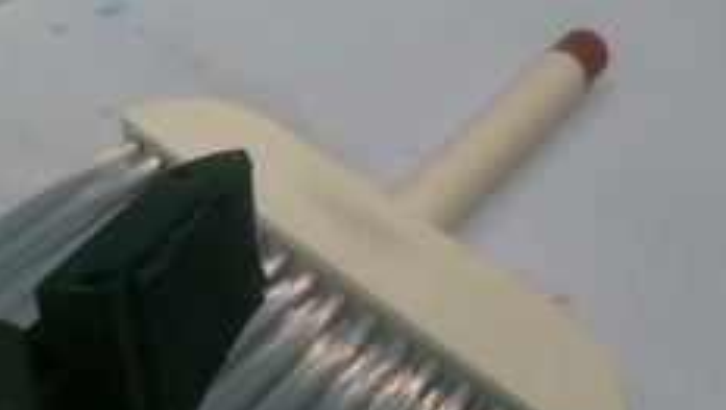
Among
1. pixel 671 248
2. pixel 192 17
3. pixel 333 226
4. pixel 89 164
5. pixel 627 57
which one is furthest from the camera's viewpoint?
pixel 627 57

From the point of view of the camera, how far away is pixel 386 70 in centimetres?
27.6

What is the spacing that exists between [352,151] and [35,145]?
0.097 metres

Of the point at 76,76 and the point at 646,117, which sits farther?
the point at 646,117

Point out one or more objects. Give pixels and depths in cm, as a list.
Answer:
- brush (420, 276): 17.9 cm

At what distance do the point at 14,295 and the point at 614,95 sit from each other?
0.777ft

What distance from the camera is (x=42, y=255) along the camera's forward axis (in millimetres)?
190

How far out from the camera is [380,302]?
172mm

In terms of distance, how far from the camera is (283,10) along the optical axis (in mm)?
293

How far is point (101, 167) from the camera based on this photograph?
0.208 metres

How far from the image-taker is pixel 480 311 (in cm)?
17.3

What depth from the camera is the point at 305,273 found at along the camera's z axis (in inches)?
7.17

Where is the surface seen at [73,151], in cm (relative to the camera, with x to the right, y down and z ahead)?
(-8.7, -1.7, 22.1)

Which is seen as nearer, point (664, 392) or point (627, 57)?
point (664, 392)

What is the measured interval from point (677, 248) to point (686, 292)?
0.066ft

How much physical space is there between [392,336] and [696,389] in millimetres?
97

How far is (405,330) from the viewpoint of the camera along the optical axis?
170 mm

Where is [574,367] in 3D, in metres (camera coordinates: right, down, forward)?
(0.053, 0.040, 0.166)
